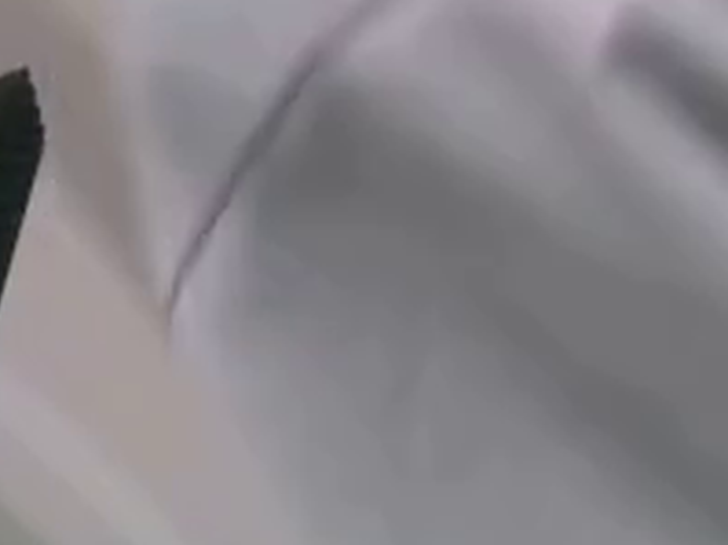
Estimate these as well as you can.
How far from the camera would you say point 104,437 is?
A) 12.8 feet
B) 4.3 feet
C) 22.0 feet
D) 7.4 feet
B

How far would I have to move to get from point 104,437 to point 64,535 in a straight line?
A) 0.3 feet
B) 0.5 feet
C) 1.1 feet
B

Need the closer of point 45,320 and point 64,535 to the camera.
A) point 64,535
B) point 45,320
B

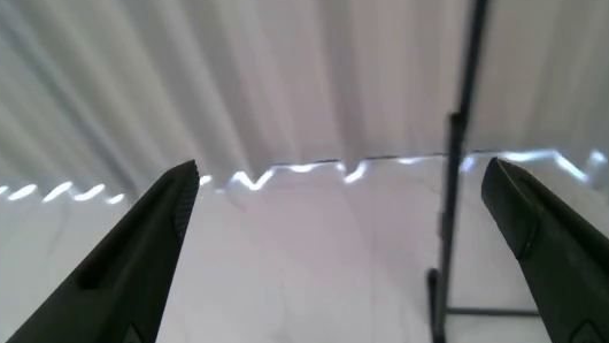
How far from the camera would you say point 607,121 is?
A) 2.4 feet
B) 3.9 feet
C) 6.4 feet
B

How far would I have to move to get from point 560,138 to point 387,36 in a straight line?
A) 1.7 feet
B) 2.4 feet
B

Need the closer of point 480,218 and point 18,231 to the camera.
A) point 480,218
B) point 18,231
A

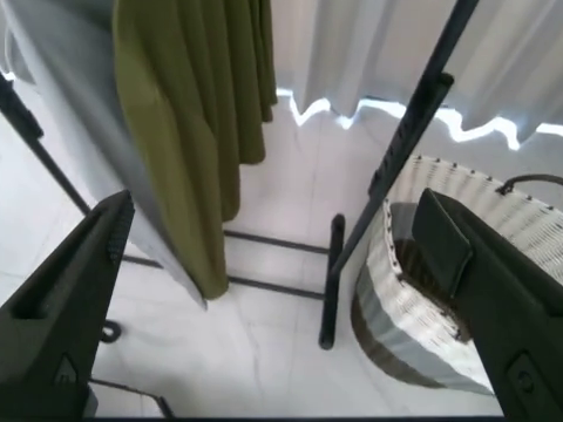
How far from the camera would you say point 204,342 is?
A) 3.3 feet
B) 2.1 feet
A

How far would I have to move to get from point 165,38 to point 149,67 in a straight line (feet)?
0.1 feet

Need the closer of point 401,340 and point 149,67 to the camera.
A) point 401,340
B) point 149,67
B

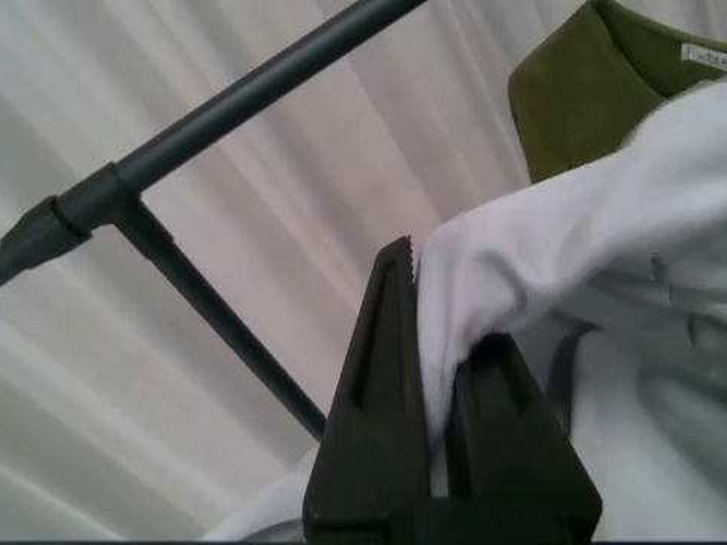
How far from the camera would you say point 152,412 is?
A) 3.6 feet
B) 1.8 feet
A

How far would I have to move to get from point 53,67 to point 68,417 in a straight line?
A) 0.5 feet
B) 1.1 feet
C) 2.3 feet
C

